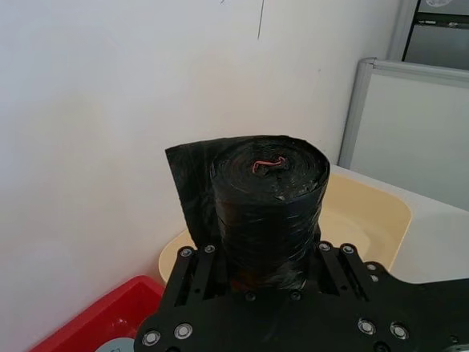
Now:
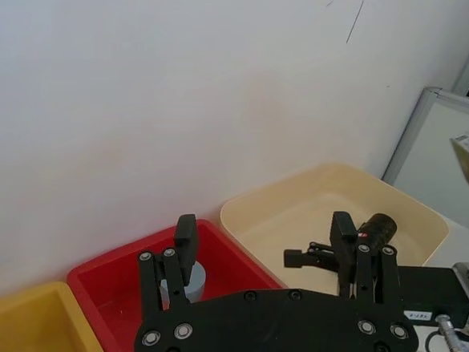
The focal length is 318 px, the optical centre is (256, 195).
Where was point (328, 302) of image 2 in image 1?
on the gripper
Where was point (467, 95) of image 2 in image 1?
[403, 58]
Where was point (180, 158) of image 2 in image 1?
[87, 221]
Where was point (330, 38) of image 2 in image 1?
[237, 37]
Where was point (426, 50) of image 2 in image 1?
[351, 23]
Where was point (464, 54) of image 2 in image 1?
[391, 17]
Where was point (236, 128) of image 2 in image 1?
[149, 166]
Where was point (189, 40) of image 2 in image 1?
[44, 86]
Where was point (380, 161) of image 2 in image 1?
[332, 145]
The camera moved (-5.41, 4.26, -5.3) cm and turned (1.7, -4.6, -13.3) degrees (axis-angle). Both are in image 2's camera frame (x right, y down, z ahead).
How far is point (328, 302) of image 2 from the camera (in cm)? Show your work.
Same point in image 1: it moves with the camera, so can't triangulate
Depth: about 10.8 cm
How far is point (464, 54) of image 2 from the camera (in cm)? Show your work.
Same point in image 1: (391, 17)
Lens distortion: small
With the camera's turn undone = (391, 17) rotated by (-1.7, 4.6, 13.3) degrees = (458, 61)
Shift in y = 61 - 54 = 7 px, too small to triangulate
Depth: about 87.8 cm
